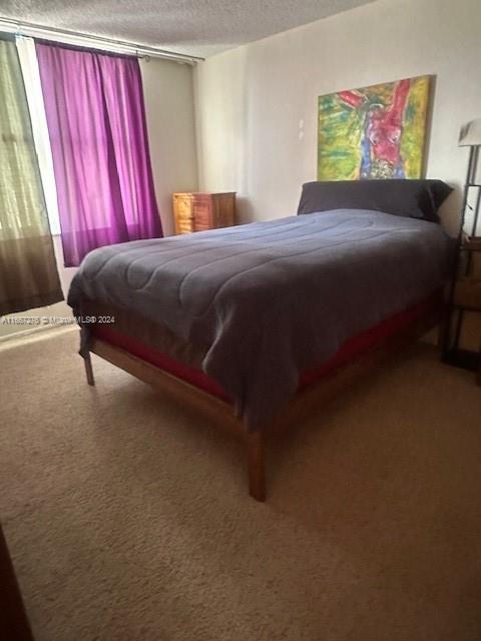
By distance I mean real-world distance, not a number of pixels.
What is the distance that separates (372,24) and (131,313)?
250 centimetres

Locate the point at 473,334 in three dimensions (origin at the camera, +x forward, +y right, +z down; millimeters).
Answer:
(2621, 1501, 87)

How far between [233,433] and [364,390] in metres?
0.99

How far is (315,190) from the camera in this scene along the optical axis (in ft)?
9.95

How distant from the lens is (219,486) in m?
1.57

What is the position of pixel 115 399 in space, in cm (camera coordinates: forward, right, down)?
(222, -68, 43)

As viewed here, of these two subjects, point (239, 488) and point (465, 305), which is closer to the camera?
point (239, 488)

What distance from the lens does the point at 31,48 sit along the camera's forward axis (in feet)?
9.70

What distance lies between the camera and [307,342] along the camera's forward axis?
1476 mm

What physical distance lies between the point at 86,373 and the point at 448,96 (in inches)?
108

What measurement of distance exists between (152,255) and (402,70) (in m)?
2.11

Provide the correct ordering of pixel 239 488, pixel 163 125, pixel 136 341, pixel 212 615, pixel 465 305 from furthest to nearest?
pixel 163 125
pixel 465 305
pixel 136 341
pixel 239 488
pixel 212 615

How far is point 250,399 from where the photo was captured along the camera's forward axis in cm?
136

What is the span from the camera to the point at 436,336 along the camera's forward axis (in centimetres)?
278

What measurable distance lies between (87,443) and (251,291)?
1104 mm

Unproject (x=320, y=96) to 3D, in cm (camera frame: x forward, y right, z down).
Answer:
(304, 59, -167)

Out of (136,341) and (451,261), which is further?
(451,261)

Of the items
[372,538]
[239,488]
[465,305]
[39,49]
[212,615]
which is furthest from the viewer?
[39,49]

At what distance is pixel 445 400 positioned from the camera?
2086mm

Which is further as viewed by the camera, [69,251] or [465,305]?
[69,251]

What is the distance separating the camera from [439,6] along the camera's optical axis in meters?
2.39

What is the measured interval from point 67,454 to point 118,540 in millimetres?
587

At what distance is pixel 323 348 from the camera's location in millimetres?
1535
